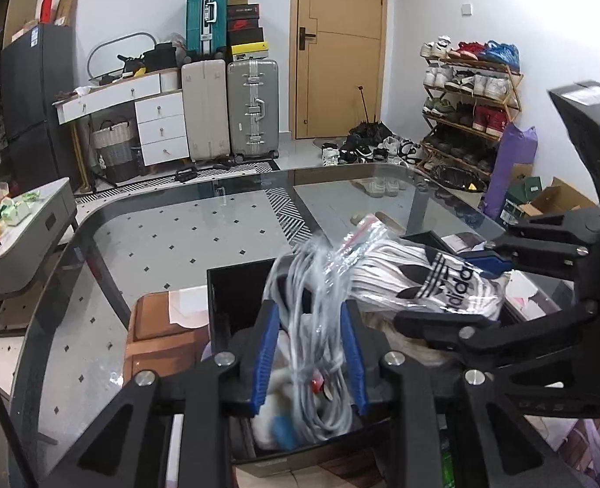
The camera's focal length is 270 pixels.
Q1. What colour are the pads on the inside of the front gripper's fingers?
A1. The pads are blue.

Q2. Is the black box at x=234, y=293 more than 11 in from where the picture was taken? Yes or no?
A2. No.

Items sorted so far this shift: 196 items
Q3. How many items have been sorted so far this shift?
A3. So far this shift, 196 items have been sorted.

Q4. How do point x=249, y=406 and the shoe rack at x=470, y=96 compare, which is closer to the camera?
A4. Point x=249, y=406.

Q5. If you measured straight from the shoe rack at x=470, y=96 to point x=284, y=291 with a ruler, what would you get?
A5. 66 in.

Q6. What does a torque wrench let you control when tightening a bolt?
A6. It lets you control how much turning force is applied to the bolt.

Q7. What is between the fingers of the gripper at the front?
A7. A clear plastic bag with a bundle of white cord or laces is between the fingers.

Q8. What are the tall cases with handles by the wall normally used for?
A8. Carrying clothes and belongings when travelling

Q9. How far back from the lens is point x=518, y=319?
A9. 5 in.

